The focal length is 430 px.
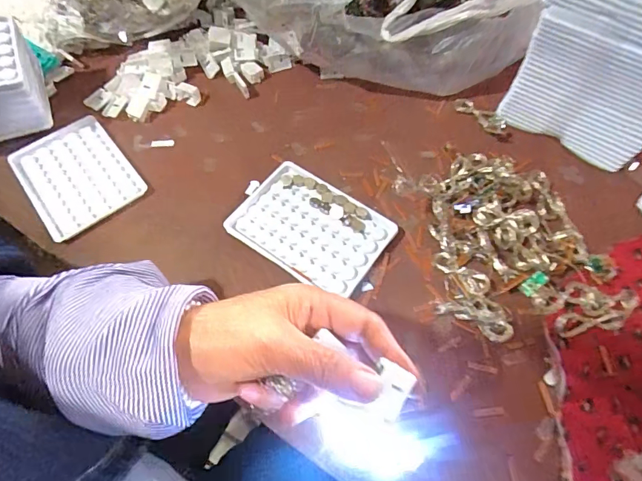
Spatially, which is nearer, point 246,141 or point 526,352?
point 526,352

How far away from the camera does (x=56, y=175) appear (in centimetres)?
43.1

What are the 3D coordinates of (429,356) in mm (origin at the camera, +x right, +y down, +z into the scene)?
(85, 91, 345)

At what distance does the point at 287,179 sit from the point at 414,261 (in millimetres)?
141

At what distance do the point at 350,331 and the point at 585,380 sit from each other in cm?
19.6

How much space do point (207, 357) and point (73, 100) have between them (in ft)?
1.320

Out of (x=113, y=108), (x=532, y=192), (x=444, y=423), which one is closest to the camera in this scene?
(x=444, y=423)

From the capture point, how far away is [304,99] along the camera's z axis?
0.483 m

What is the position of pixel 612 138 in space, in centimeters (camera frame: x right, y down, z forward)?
(27.6, -9.7, 41.4)

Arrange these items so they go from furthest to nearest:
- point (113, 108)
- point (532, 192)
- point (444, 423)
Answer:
point (113, 108) > point (532, 192) > point (444, 423)

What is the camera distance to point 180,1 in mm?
460

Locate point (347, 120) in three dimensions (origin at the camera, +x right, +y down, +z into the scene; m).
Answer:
(0.029, -0.131, 0.468)

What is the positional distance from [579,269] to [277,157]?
29.3cm

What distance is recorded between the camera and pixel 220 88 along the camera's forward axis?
0.493 metres

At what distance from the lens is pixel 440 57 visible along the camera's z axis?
1.506ft

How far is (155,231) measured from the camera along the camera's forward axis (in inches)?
15.56

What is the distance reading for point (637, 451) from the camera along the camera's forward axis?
1.008 feet

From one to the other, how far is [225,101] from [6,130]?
222 mm

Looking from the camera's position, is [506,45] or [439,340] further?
[506,45]

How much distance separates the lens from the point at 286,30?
435mm

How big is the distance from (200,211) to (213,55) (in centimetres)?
20.6

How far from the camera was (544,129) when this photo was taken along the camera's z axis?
44.8 cm
